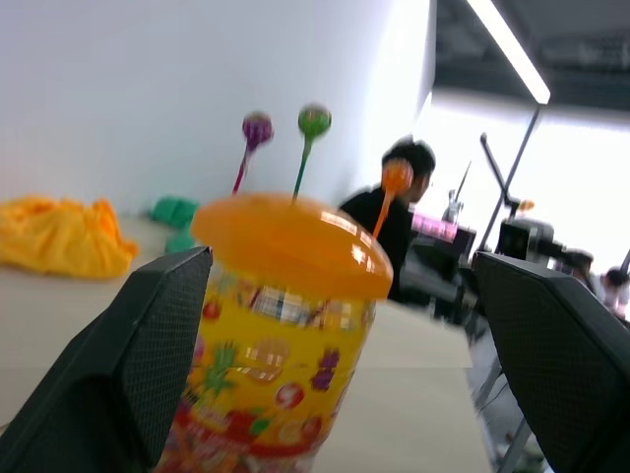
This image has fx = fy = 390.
Operator: Q: distance between the spot at 165,205 and the spot at 205,208?
a: 55 cm
b: 35 cm
c: 23 cm
d: 85 cm
Robot: d
Operator: Work out whether the spot at 268,379 or the spot at 75,353 is the more distant one.
a: the spot at 268,379
b: the spot at 75,353
Robot: a
Operator: Distance from camera: which is greater, the spot at 205,208 or the spot at 556,310?
a: the spot at 205,208
b: the spot at 556,310
Robot: a
Operator: Need depth of the spot at 600,322 from the camera.
a: 17 cm
b: 27 cm
c: 6 cm
d: 10 cm
Robot: c
Operator: Which one's nearer, the spot at 165,205 or the spot at 321,297?
a: the spot at 321,297
b: the spot at 165,205
Robot: a
